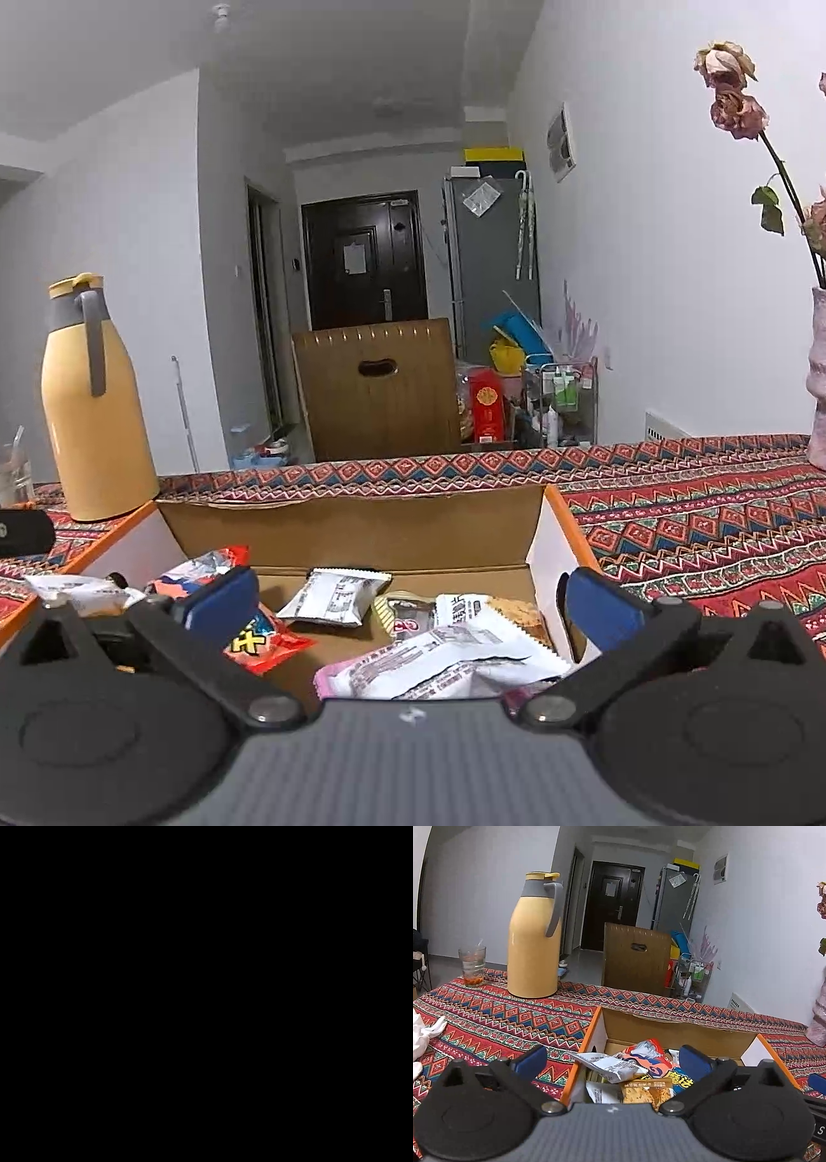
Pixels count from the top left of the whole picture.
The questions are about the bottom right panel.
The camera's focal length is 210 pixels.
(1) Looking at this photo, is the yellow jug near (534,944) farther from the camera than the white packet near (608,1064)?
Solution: yes
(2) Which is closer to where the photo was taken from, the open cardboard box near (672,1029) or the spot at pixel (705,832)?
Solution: The nearer one is the open cardboard box near (672,1029).
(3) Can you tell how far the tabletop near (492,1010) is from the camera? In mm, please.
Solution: About 391 mm from the camera.
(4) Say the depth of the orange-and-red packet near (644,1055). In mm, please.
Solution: The depth is 269 mm.
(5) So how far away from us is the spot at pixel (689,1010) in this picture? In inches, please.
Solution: 22.3 in from the camera.
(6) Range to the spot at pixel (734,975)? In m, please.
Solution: Roughly 1.487 m.
